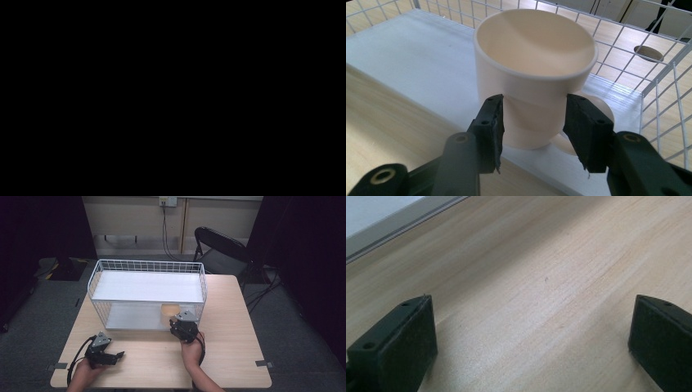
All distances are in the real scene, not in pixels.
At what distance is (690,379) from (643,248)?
8.2 cm

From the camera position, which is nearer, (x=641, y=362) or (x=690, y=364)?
(x=690, y=364)

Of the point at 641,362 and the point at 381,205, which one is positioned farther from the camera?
the point at 381,205

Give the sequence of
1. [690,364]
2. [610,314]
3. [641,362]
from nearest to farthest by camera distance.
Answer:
[690,364]
[641,362]
[610,314]

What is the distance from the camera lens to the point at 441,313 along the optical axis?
4.25 inches

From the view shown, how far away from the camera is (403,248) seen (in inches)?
4.87

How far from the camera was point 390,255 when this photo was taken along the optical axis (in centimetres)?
12.1

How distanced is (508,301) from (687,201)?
127 mm

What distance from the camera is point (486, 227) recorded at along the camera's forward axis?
0.437ft

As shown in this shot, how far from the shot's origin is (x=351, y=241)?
0.108 meters

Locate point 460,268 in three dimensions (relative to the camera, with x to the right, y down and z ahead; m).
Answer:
(-0.029, -0.012, 0.119)

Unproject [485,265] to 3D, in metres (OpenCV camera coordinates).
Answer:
(-0.017, -0.014, 0.121)

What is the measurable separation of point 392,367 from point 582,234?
0.363 ft

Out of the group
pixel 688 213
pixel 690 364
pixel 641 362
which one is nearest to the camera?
pixel 690 364

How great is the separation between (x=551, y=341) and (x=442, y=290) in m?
0.054

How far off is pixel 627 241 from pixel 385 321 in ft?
0.395

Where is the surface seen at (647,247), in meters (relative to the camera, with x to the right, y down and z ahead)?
(0.067, -0.024, 0.131)

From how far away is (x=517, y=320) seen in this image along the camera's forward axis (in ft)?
0.355

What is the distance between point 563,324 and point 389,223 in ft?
0.311

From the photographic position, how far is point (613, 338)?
0.349 feet

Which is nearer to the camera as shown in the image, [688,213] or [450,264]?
[450,264]

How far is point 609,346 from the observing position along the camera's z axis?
0.343ft

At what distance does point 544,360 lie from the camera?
0.100 meters
